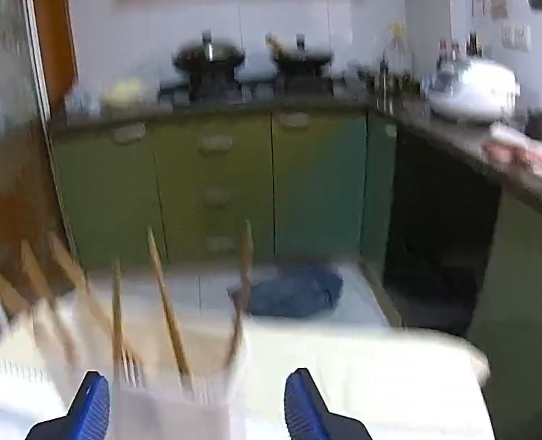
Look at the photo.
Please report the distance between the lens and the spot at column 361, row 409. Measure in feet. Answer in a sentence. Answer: I'd estimate 1.3 feet.
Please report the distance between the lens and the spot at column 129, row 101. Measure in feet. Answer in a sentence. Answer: I'd estimate 5.8 feet.
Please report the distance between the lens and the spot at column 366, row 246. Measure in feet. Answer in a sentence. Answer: I'd estimate 6.3 feet.
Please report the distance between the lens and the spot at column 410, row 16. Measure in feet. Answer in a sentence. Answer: I'd estimate 6.7 feet.
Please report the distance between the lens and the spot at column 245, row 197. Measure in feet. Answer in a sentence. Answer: I'd estimate 5.9 feet.
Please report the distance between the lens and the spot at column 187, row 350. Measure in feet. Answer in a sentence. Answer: I'd estimate 0.9 feet.
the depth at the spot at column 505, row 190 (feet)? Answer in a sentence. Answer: It's roughly 2.9 feet from the lens.
